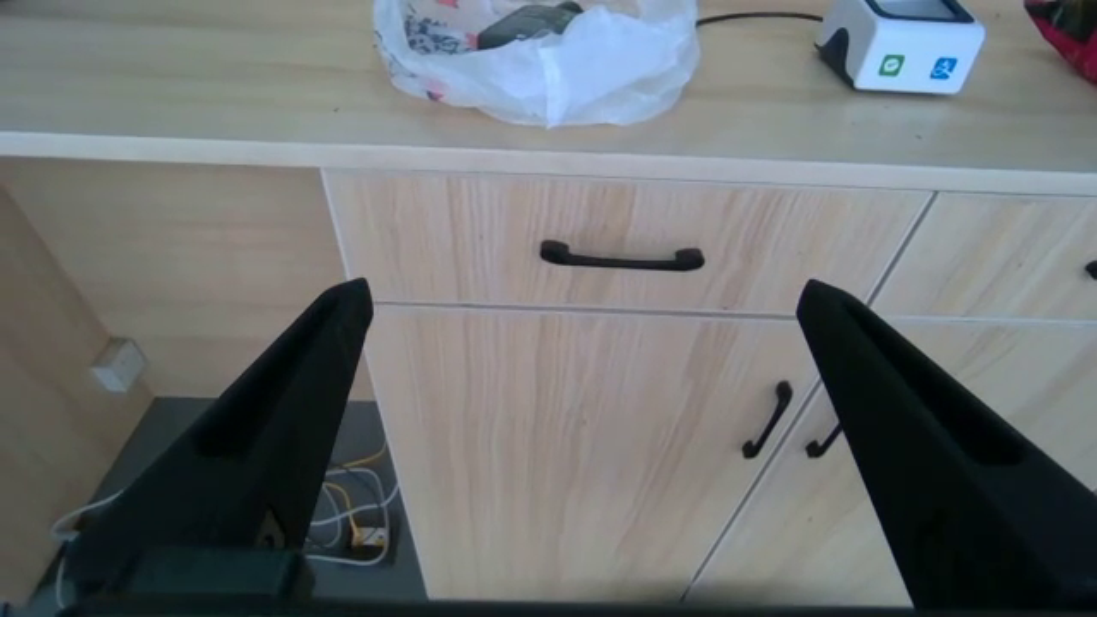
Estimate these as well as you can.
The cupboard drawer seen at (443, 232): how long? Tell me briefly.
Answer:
Estimated 443 millimeters.
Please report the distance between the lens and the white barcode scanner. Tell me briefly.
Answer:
479 millimeters from the camera.
